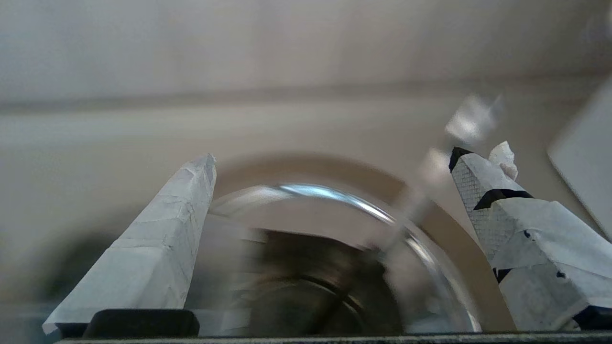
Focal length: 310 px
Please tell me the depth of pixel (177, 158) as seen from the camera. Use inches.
Around 10.5 in
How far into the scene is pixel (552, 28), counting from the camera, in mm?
Around 325 mm
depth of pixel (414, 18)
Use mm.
Around 283 mm
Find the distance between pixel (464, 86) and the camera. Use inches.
Around 13.7 in
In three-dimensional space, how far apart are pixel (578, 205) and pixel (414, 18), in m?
Around 0.237 m
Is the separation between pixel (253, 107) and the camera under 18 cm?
Nope
